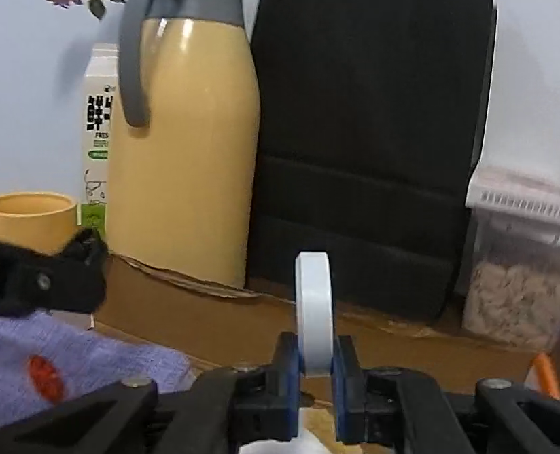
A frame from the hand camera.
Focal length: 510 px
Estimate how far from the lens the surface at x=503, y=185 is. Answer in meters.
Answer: 0.386 m.
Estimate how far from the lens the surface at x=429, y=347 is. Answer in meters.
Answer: 0.286 m.
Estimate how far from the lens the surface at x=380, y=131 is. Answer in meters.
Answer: 0.464 m.
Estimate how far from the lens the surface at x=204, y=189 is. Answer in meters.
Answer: 0.420 m.
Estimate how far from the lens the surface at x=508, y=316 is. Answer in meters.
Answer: 0.420 m.
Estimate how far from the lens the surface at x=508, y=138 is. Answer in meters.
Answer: 0.511 m.
